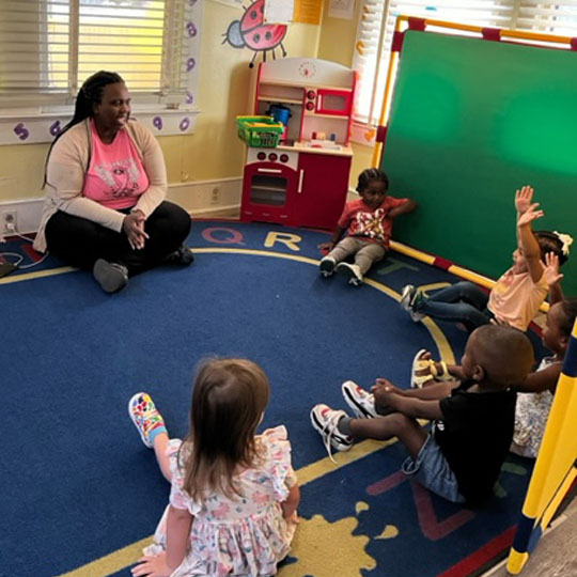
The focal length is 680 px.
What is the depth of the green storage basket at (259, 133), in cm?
369.9
